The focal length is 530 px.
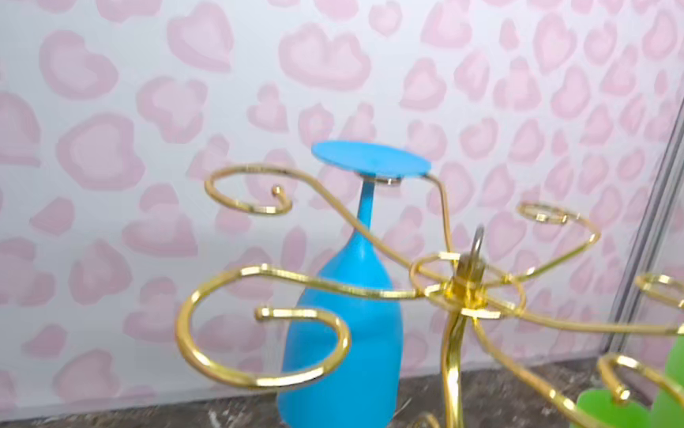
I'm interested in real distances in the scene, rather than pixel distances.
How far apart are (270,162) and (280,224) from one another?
0.071m

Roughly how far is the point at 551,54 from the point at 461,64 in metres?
0.141

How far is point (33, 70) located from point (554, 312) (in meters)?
0.739

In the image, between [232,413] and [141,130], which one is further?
[232,413]

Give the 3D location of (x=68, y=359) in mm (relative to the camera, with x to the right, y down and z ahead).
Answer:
(-267, 137, 635)

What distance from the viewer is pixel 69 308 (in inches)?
24.27

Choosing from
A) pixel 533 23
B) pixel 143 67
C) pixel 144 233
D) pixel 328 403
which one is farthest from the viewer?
pixel 533 23

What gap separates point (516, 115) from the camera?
0.693 metres

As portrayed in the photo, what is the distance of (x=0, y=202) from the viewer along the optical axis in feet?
1.857

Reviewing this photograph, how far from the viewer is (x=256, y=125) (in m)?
0.605

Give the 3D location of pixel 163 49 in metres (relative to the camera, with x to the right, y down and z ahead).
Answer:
(-0.162, -0.148, 0.557)

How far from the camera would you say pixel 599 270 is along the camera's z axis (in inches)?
33.10

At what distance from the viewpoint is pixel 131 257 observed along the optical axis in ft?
2.022

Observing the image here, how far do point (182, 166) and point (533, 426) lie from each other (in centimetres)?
51.6

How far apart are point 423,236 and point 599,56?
354 mm

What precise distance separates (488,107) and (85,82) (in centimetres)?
43.8

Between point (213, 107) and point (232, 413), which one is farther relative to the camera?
point (232, 413)

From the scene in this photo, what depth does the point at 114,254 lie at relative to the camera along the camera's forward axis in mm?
610

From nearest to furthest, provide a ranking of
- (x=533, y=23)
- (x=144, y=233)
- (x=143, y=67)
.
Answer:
(x=143, y=67) → (x=144, y=233) → (x=533, y=23)

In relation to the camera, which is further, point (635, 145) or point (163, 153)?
point (635, 145)

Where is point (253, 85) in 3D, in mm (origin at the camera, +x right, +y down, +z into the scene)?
(-85, -127, 591)

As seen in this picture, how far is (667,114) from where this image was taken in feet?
2.523

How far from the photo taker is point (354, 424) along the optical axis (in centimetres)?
35.5
